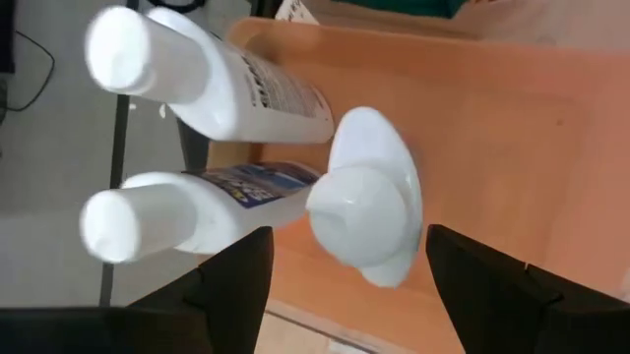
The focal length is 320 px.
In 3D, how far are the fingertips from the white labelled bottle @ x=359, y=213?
0.011 m
